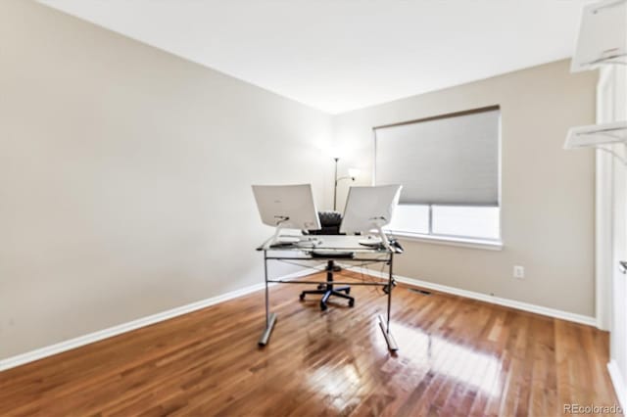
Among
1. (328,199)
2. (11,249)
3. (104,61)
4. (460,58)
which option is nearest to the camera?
(11,249)

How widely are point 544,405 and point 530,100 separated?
2687mm

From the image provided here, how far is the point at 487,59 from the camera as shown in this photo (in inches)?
105

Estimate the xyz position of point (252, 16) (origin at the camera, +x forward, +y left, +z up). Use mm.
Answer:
(2100, 462, 1453)

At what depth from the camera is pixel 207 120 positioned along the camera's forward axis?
2945 mm

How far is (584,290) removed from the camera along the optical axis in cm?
257

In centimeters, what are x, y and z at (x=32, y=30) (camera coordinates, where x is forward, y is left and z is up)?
(196, 198, 125)

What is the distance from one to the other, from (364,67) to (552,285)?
9.39 feet

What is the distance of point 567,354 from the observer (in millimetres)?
2049

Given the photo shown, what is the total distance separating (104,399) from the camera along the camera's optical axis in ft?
5.31

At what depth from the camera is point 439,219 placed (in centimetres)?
355

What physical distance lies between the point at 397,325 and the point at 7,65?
11.6 ft

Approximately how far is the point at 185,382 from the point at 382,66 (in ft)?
10.4

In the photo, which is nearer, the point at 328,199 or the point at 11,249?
the point at 11,249

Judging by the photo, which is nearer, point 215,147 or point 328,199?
point 215,147

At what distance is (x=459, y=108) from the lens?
3254 mm

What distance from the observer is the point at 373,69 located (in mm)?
2939

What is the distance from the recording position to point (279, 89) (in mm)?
3506

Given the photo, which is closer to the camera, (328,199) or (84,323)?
(84,323)

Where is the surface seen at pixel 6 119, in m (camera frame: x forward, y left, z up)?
(1.87, 2.07, 0.60)

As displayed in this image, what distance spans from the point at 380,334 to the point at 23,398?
2384 millimetres

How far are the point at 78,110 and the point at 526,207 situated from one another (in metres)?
4.12

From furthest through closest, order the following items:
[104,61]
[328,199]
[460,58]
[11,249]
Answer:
1. [328,199]
2. [460,58]
3. [104,61]
4. [11,249]
